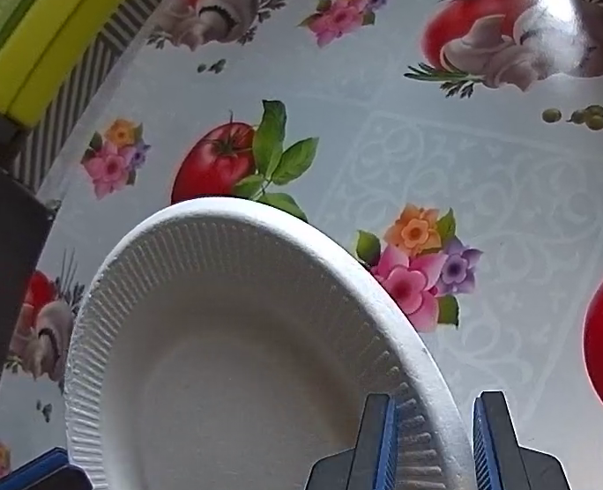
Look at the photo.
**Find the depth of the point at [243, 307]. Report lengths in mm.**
Maybe 166 mm.

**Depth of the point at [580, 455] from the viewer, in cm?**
Roughly 14.1 cm.

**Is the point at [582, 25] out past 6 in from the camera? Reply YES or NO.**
YES

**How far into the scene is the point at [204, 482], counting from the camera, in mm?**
That's 174 mm.

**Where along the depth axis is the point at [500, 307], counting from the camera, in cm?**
It's about 17.7 cm away.

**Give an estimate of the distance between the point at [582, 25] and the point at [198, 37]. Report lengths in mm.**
It comes to 262 mm.

